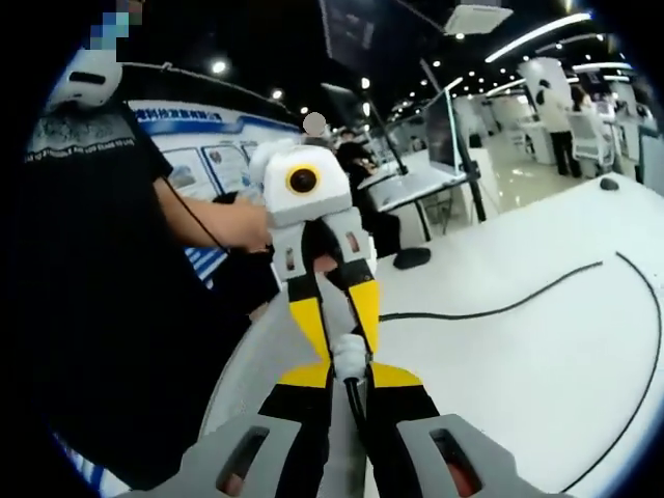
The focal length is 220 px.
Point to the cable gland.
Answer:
[349,358]

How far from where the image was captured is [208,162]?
4.531 feet

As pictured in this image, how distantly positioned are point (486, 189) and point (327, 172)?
2.024 metres

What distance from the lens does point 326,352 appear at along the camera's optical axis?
0.423ft

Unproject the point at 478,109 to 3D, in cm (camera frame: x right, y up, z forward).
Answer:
(330.6, 359.8, 361.5)

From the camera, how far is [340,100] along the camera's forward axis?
1.065 m

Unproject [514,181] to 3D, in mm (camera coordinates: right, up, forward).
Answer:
(2578, 1156, 2391)

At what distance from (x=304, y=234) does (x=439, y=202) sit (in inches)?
102.13

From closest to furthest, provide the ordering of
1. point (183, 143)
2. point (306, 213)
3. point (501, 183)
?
1. point (306, 213)
2. point (183, 143)
3. point (501, 183)

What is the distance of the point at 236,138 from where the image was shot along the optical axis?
1.752 m

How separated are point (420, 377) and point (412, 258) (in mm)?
320

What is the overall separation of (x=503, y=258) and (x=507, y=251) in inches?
1.21

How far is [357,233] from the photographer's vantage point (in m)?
0.186

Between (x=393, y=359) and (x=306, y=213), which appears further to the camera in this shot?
(x=393, y=359)

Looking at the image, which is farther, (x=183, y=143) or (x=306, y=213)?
(x=183, y=143)

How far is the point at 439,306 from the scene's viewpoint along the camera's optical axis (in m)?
0.371

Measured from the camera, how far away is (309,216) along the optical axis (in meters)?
0.197

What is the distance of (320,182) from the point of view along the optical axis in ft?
0.569
